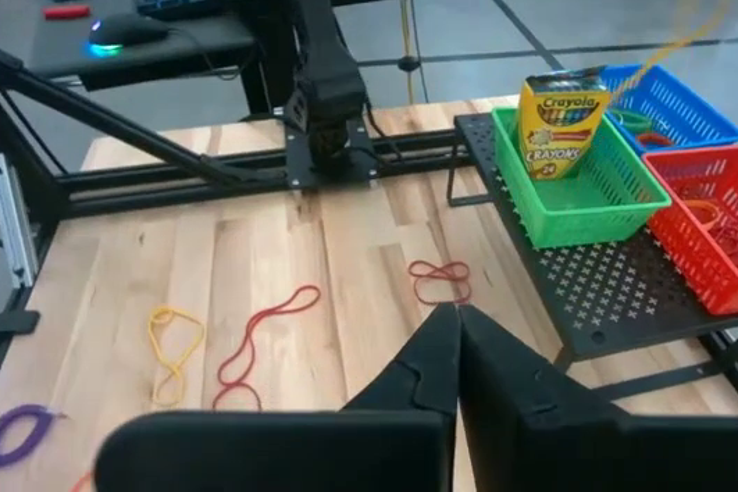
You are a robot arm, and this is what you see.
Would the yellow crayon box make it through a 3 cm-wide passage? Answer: no
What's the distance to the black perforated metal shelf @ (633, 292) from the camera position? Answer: roughly 36.5 cm
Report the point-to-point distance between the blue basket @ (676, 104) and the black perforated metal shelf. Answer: roughly 24.8 cm
